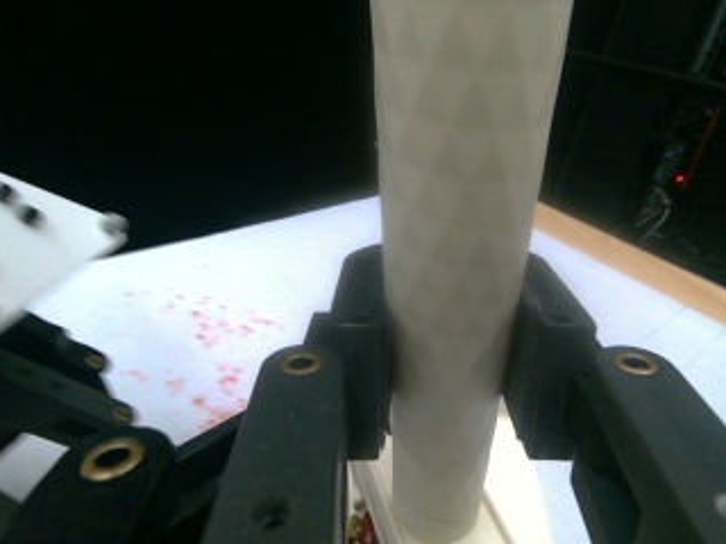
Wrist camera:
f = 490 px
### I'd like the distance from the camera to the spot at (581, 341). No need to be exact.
7 cm or so.

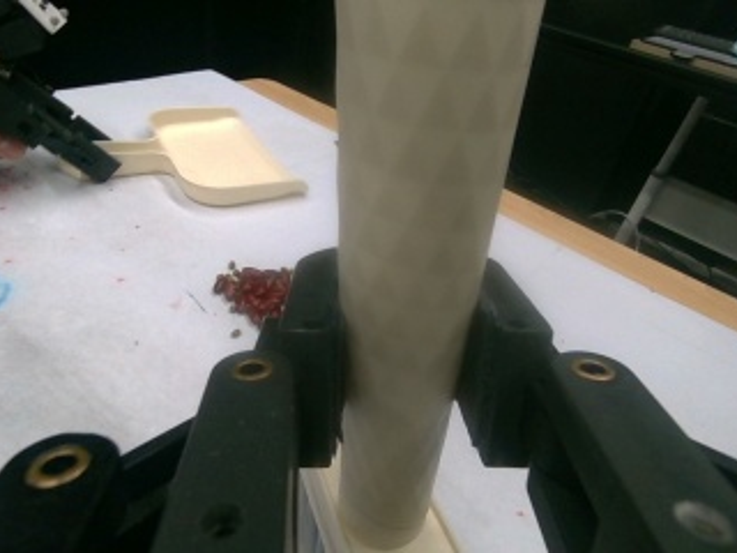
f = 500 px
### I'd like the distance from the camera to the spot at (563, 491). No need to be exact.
7 cm or so.

